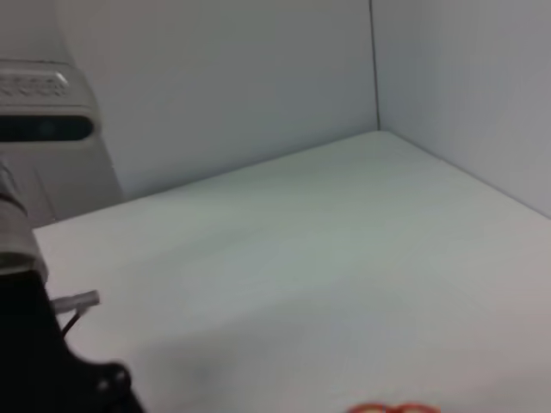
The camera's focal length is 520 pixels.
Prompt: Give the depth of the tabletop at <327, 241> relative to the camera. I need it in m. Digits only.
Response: 0.545

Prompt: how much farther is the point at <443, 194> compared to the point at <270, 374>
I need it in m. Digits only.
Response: 0.195

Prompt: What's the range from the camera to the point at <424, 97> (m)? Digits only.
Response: 0.659

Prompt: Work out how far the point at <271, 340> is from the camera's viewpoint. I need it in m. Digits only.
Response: 0.429

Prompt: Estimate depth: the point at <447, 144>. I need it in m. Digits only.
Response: 0.644

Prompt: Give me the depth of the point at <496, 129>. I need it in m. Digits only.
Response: 0.545

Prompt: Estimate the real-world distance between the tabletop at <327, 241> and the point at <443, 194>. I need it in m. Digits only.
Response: 0.152

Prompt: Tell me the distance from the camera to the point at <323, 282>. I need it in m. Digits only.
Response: 0.485

